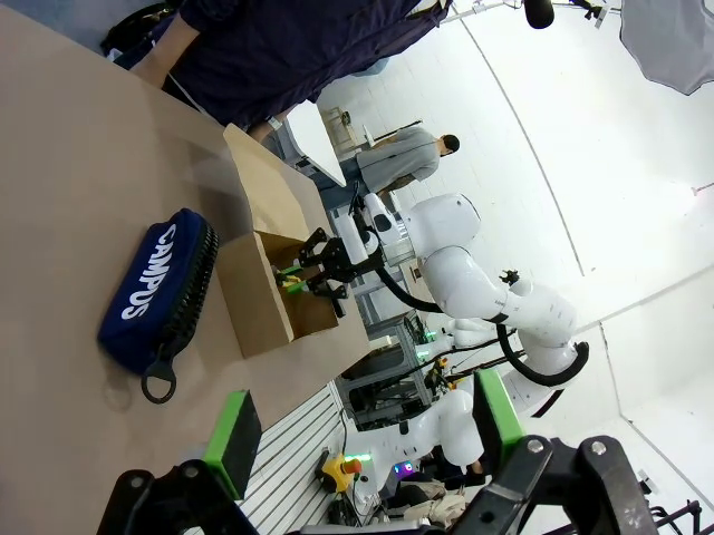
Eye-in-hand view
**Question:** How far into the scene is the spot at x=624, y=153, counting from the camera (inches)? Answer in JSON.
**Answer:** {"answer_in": 137.3}

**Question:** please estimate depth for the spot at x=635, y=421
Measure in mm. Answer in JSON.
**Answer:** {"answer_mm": 3309}

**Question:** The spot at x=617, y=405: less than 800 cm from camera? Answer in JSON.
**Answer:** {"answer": true}

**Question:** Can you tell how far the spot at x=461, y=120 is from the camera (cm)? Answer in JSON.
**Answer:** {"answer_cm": 405.5}

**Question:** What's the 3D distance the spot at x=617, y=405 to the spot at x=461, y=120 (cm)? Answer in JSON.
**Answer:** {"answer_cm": 355.7}

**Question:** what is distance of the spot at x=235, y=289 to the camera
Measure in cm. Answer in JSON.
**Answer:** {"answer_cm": 60.9}

